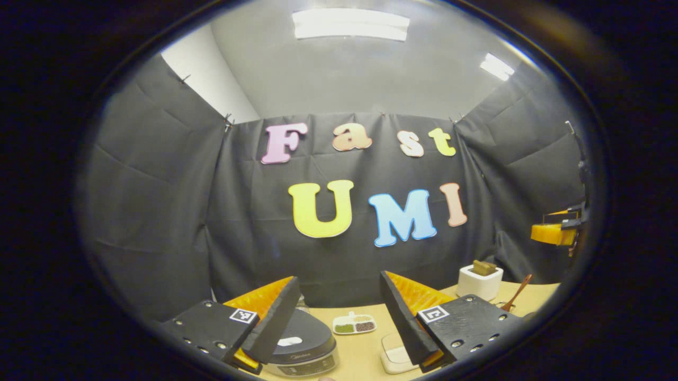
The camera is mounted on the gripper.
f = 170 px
Pixel (352, 135) is at a depth of 42.9 in.
Along the camera's viewing axis, pixel (380, 254) is 33.5 in out.
The z-distance from the camera to pixel (331, 123) is 44.5 in.
From the camera, pixel (391, 105) is more distant than pixel (444, 148) by 48.9 in.
